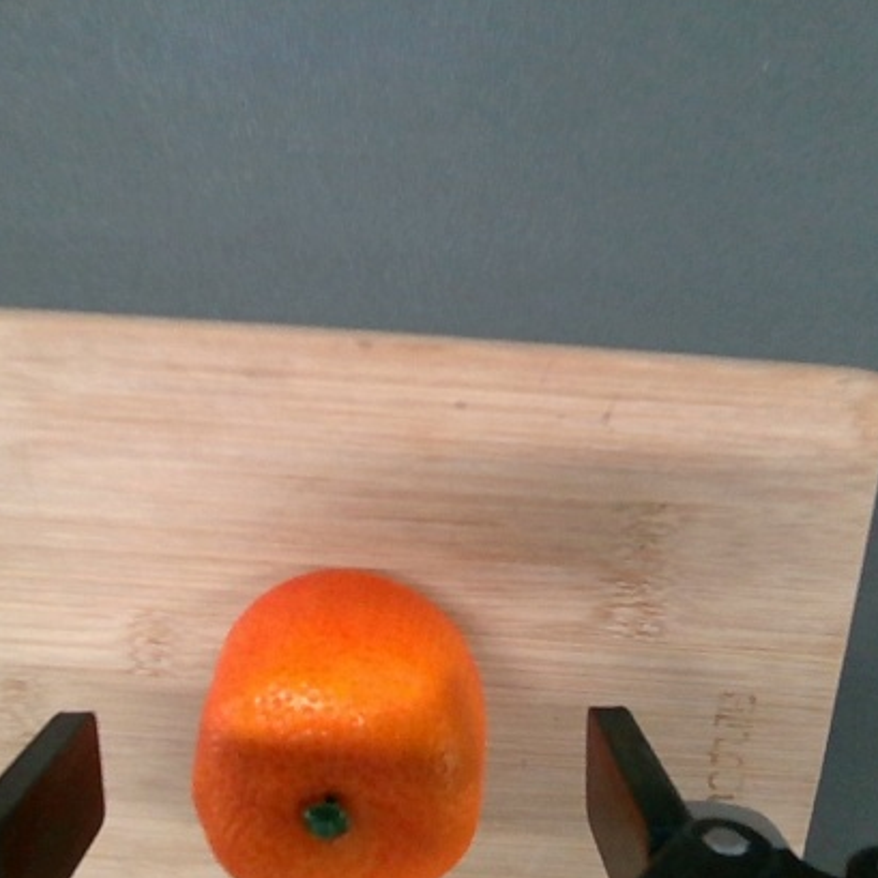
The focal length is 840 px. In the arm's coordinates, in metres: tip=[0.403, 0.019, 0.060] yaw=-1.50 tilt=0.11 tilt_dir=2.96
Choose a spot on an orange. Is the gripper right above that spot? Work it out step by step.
Orange: pixel (342, 767)
Spot straight below the gripper: (347, 763)
Offset right in the image ≈ -0.001 m
Offset up in the image ≈ -0.001 m
Image right, in the arm's axes = (cos(yaw), sin(yaw)) = (cos(-1.50), sin(-1.50)) = (0.071, -0.997)
Image up, in the arm's axes = (-sin(yaw), cos(yaw)) = (0.997, 0.071)
Move = offset right × image right + offset up × image up = -0.001 × (0.071, -0.997) + (-0.001) × (0.997, 0.071) = (-0.001, 0.001) m
Goal = tip + move = (0.403, 0.019) + (-0.001, 0.001) = (0.402, 0.020) m
Distance to move = √((-0.001)² + 0.001²) = 0.001 m
Lined up (within 0.02 m)? 0.001 < 0.02, so yes
